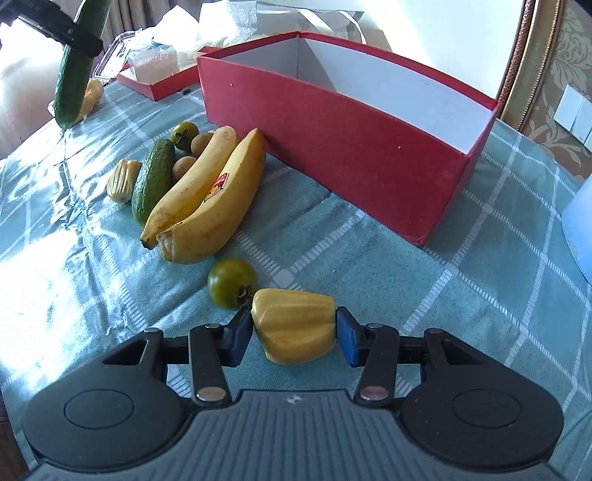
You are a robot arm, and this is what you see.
Say the depth of the large red box at (x=333, y=147).
212 mm
Nearer to camera: the surface at (x=418, y=222), or the surface at (x=242, y=80)?
the surface at (x=418, y=222)
Which is closest to the camera between the cucumber at (x=153, y=181) and the surface at (x=150, y=361)?
the surface at (x=150, y=361)
Where along the depth axis is the surface at (x=183, y=54), counting from the camera?
484 mm
Which of the surface at (x=481, y=117) and the surface at (x=441, y=127) is at the greater distance from the camera?
the surface at (x=441, y=127)
Estimate the real-world distance between the large red box at (x=333, y=147) and the cucumber at (x=153, y=181).
161 mm
